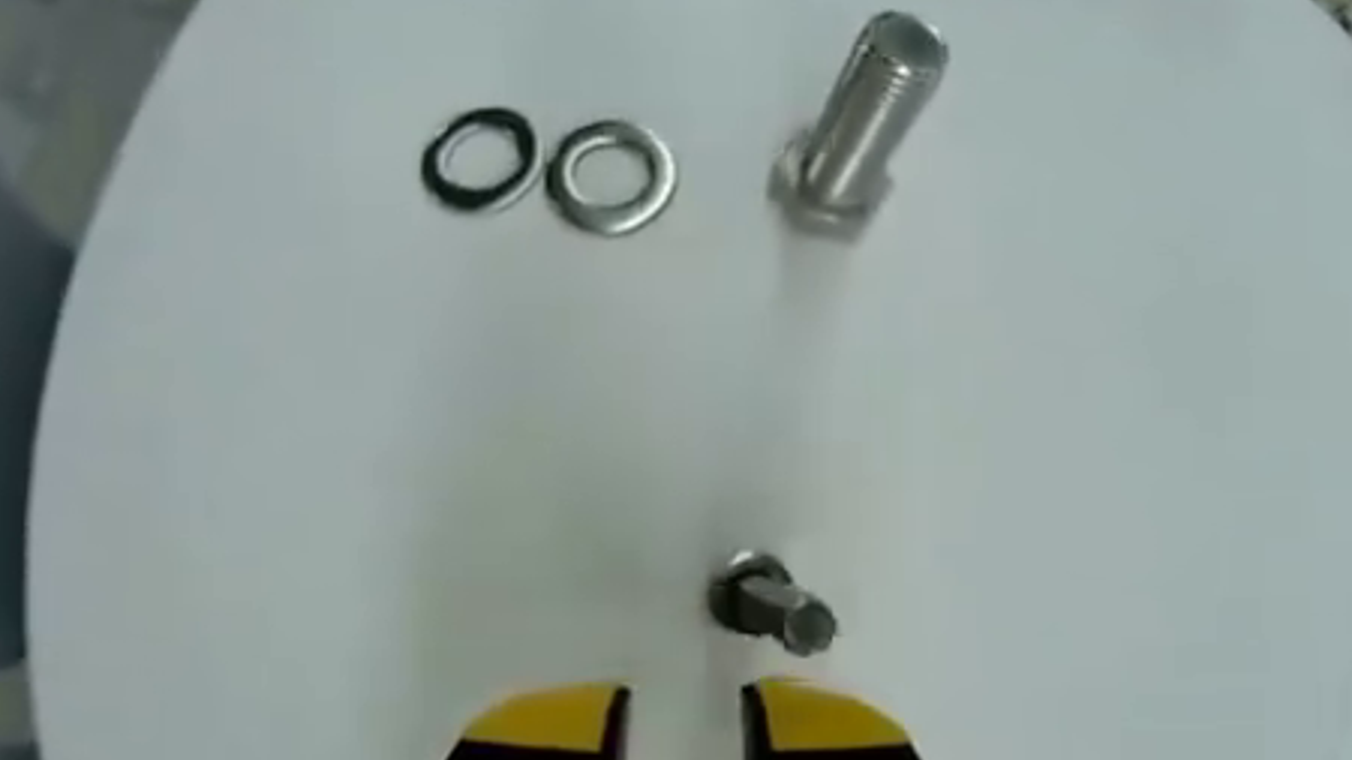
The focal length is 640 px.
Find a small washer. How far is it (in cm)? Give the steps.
Position in the image: (611, 220)
Opposite edges: (548, 178), (674, 178)
Size in pixels = 674 - 548 = 126 px
Physical size ≈ 3.4 cm
Depth = focal length * physical size / size in pixels = 640 * 3.4 / 126 = 17.3 cm
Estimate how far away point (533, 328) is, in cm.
15.7
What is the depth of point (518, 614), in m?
0.14
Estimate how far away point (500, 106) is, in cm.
16.9
